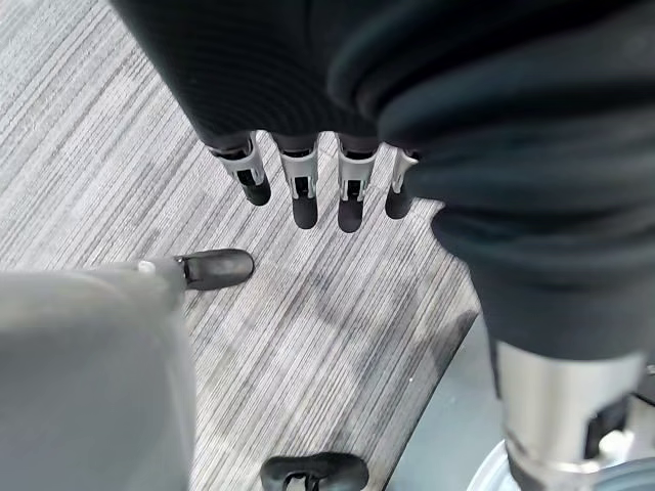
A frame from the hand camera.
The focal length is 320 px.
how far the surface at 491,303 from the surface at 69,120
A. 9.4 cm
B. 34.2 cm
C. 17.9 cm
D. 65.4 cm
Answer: D.
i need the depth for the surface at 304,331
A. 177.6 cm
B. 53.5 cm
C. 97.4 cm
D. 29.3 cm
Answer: B.
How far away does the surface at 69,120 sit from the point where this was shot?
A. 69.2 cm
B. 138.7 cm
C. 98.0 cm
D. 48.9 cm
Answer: D.
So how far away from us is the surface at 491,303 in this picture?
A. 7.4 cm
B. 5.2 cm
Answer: A.
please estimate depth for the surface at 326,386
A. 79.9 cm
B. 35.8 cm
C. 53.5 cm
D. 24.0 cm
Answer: C.
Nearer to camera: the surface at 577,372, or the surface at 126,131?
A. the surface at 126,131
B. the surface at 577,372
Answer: B.
